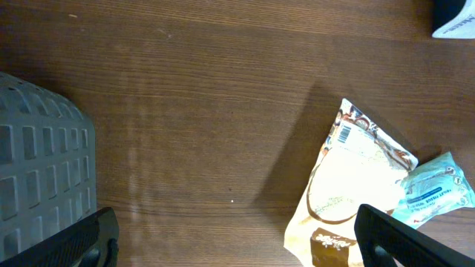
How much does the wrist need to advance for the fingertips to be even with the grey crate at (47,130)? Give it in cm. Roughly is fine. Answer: 12 centimetres
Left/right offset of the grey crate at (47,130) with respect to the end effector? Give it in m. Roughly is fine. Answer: 0.17 metres left
